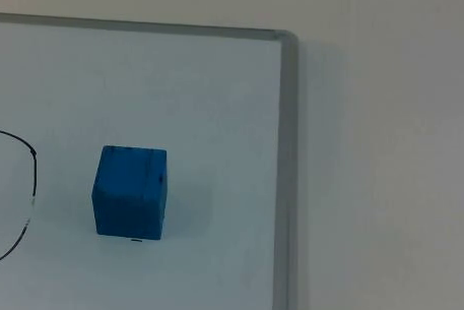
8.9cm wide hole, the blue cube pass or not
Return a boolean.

True

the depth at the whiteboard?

59.1cm.

